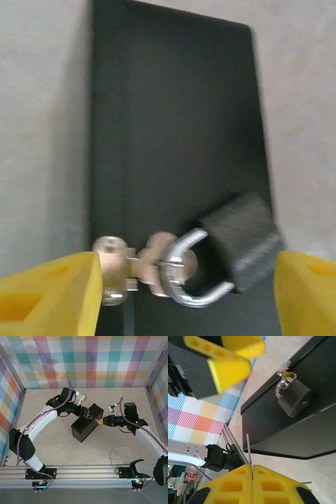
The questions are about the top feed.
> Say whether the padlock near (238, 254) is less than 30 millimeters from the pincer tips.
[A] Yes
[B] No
B
